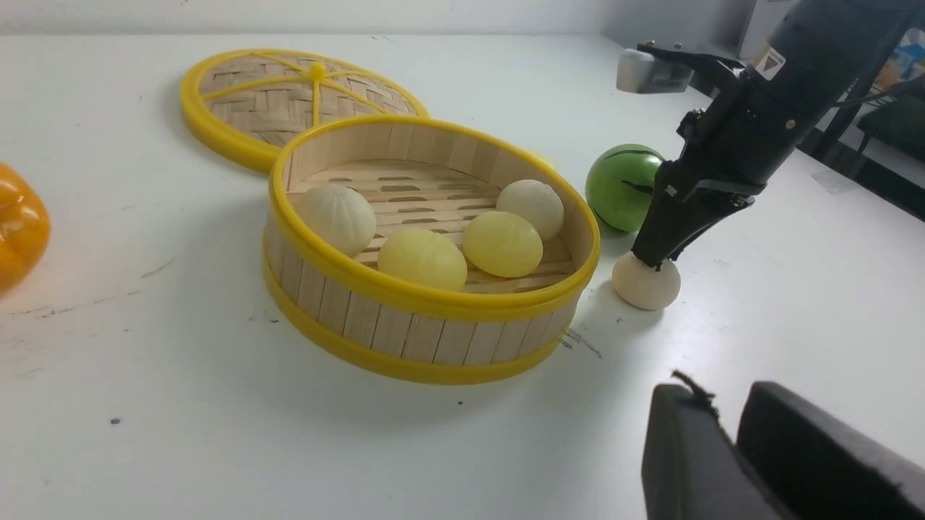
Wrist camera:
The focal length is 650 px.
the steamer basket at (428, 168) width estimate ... 19.4 cm
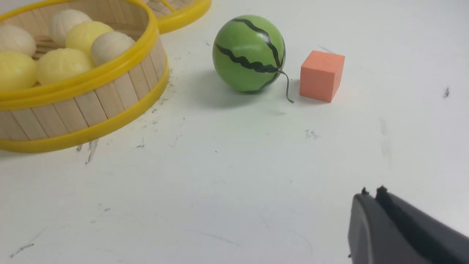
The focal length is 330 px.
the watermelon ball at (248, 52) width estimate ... 7.3 cm
